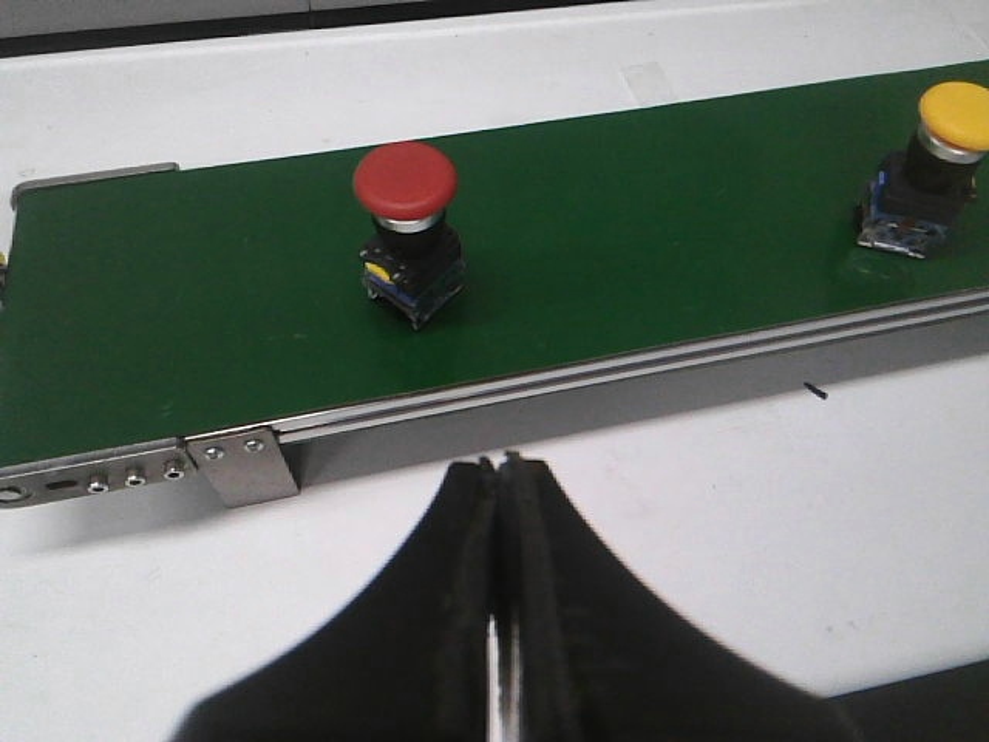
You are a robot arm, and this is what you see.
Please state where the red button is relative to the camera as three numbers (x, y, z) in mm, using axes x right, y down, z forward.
-33, -58, 279

